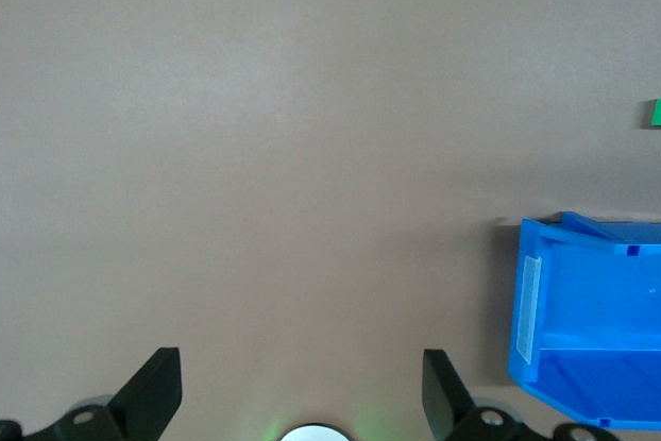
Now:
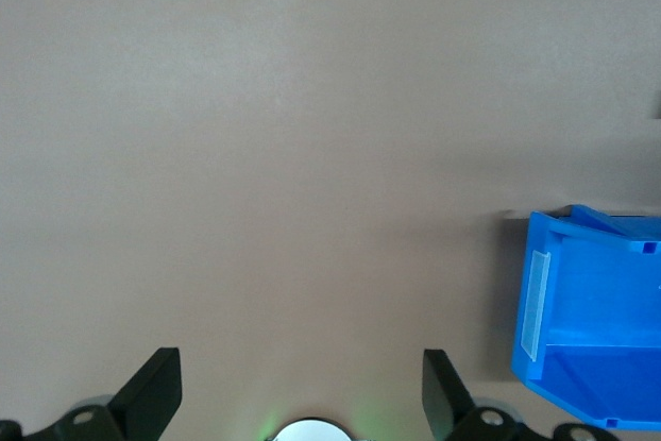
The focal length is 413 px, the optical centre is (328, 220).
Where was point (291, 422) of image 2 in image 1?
[294, 428]
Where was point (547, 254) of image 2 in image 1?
[538, 259]
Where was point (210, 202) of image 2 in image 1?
[215, 213]
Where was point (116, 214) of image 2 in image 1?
[125, 225]
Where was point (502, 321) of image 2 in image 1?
[498, 326]
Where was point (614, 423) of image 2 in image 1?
[607, 423]
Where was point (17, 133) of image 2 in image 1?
[32, 149]
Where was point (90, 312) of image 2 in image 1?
[99, 321]
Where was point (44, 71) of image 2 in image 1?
[58, 91]
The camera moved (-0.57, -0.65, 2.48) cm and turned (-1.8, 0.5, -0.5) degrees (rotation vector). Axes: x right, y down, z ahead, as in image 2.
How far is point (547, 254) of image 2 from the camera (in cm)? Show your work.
Same point in image 1: (538, 259)
Lens distortion: small
Without the rotation = (538, 259) rotated by (1.8, -0.5, 0.5) degrees = (533, 248)
Disparity in x = 533 − 547 = -14 px
Pixels from centre = 533 − 328 = 205 px
Depth = (focal length × move right − pixels from centre × move ahead) ÷ disparity = (413 × (-0.57) − 205 × 2.48) ÷ (-14) = (-235.41 − 508.4) ÷ (-14) = -743.81 ÷ (-14) = 53.1 cm
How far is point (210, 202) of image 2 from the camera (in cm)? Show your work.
Same point in image 1: (215, 213)
Lens distortion: small
Without the rotation = (215, 213) rotated by (1.8, -0.5, 0.5) degrees = (211, 199)
Disparity in y = 199 − 202 = -3 px, too small to triangulate
Estimated depth ≈ 60.8 cm
